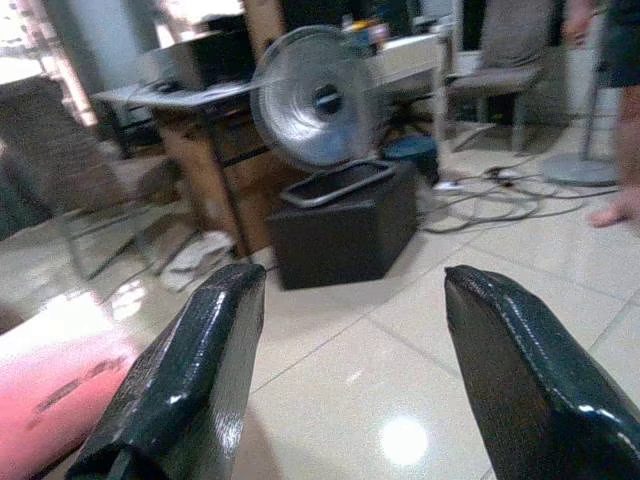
camera to point (212, 326) distance pls
Measure in millimetres. No need to be exact. Tell me briefly.

From the lens, point (212, 326) is about 69 mm away.

Point (40, 320) or point (548, 348), farther from camera? Answer in a sentence.

Of point (40, 320) and point (548, 348), the more remote from the camera is point (40, 320).

Tell me the distance between the camera and point (270, 138). Measure in millimetres. No need to be exact. Tell me briefly.

The range from the camera to point (270, 138) is 1223 mm.

Of point (95, 308) and point (318, 106), which lies nearer to the camera? Answer in a sentence.

In the comparison between point (95, 308) and point (318, 106), the closer to the camera is point (95, 308).

